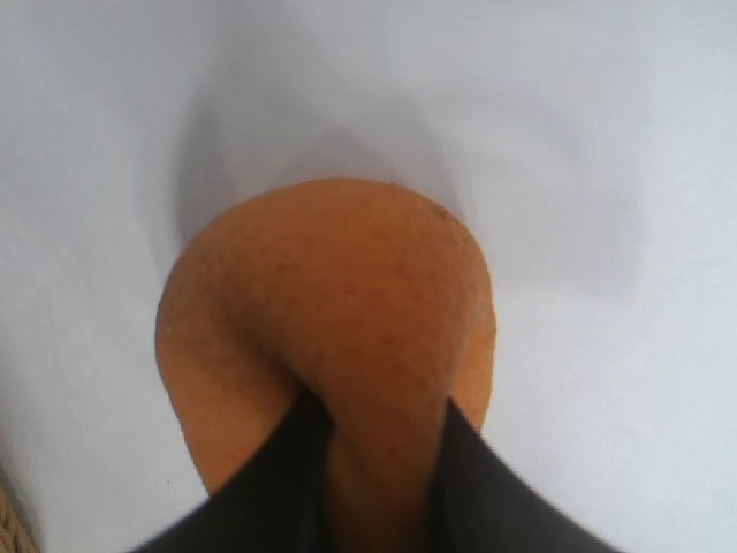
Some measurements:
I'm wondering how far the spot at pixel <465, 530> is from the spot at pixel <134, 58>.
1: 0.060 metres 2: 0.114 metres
2
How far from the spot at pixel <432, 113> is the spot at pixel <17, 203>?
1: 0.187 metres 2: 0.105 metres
2
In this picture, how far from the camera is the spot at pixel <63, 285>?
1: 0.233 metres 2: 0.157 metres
2
